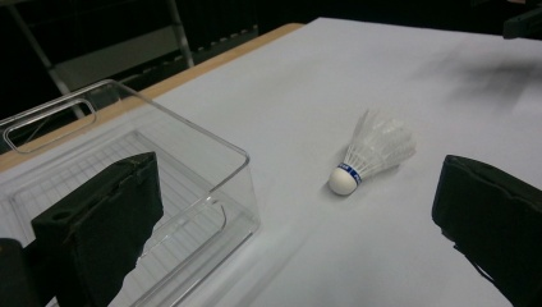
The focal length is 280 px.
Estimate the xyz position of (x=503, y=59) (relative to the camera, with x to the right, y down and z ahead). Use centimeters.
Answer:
(37.0, -15.1, 43.9)

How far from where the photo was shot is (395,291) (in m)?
0.19

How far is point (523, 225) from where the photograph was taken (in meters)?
0.06

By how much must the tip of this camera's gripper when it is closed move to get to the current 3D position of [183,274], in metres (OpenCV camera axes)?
(-0.071, 0.077, 0.079)

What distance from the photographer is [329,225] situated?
0.24 m

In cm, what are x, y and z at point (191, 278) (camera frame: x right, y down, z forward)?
(-5.9, 9.2, 20.4)

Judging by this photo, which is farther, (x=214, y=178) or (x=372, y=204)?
(x=214, y=178)

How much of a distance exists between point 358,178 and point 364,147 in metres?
0.03

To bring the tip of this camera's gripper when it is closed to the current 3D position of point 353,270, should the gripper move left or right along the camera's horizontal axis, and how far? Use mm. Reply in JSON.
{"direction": "right", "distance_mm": 52}

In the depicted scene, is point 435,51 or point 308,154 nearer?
point 308,154

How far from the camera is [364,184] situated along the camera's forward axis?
0.883ft

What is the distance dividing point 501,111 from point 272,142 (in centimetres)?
28.1

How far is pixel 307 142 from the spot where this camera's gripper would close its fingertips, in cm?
21.8

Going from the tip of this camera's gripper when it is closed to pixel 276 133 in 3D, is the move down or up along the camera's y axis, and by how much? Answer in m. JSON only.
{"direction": "up", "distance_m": 0.033}

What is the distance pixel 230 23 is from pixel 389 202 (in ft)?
7.08

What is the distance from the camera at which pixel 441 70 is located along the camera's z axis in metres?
0.43

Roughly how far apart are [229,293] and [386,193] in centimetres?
16.2

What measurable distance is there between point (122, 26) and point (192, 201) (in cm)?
164.5

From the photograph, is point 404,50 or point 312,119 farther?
point 404,50

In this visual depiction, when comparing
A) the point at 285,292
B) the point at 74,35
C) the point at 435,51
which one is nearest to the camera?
the point at 285,292

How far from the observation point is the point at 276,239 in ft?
0.76

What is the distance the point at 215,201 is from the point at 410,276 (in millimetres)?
149

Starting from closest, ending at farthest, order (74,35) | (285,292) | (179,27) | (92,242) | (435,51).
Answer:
(92,242), (285,292), (435,51), (74,35), (179,27)

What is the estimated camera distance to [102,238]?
0.208 ft

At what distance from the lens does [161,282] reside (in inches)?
6.97

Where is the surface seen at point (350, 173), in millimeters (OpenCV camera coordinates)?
(71, 17, 247)

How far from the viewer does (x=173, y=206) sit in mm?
272
